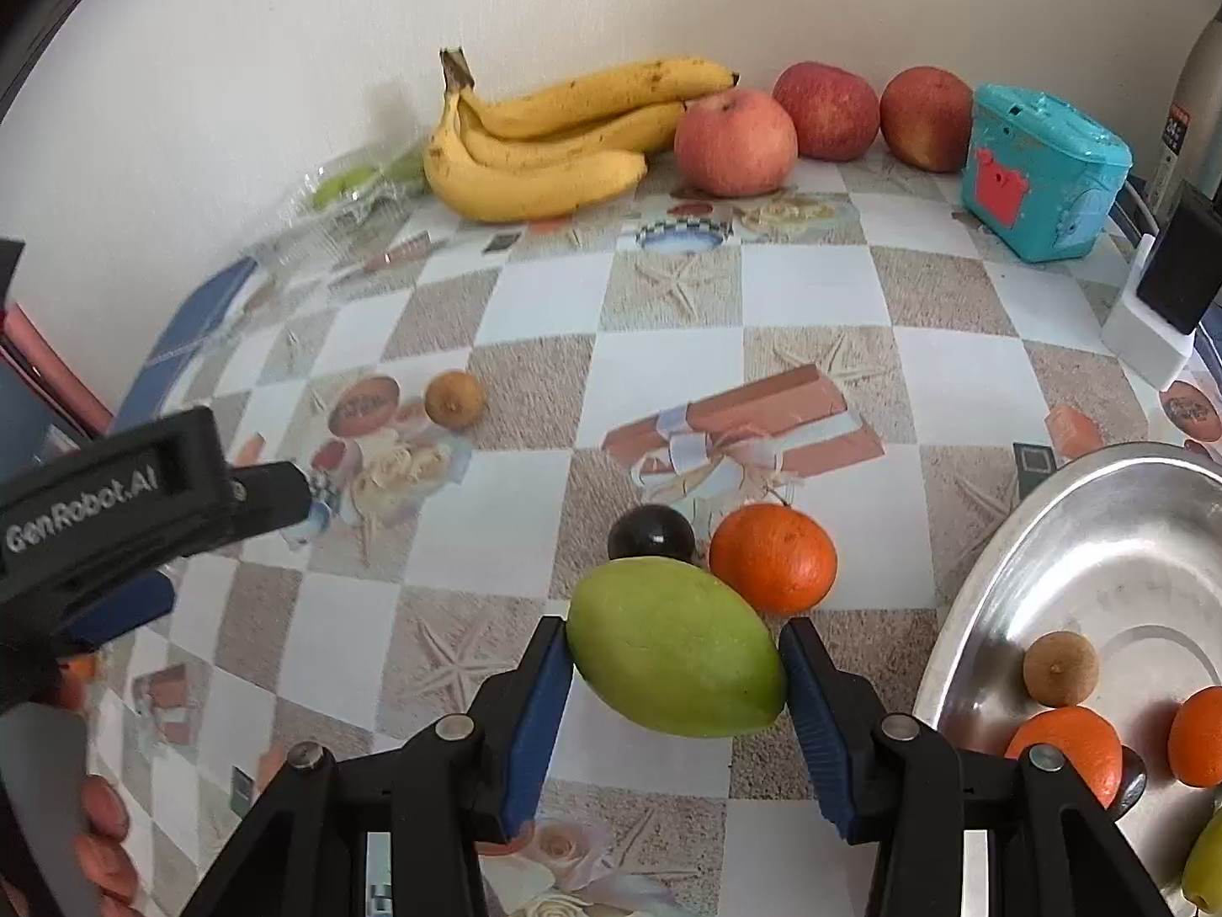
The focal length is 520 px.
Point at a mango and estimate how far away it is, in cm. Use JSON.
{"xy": [677, 658], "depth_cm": 9.9}
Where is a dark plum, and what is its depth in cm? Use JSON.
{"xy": [649, 535], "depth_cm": 15.4}
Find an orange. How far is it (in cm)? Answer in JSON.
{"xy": [773, 558], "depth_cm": 13.6}
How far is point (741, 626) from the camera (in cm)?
10.4
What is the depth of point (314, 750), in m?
0.062
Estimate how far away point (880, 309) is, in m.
0.208
